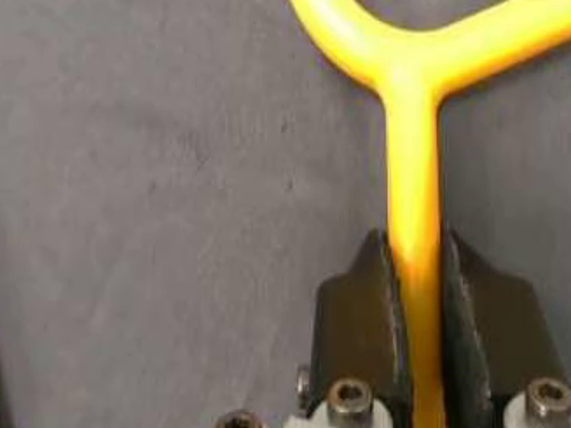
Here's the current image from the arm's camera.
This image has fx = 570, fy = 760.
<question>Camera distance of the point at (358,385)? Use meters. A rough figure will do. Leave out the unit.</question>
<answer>0.09</answer>
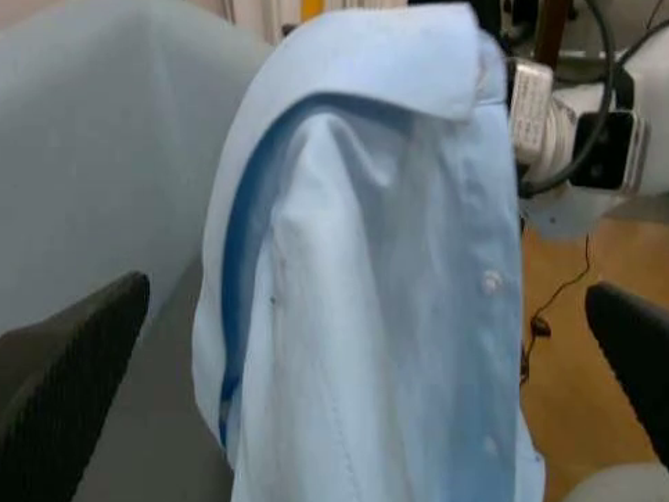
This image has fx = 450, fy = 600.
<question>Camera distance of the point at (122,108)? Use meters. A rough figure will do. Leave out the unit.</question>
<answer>0.69</answer>
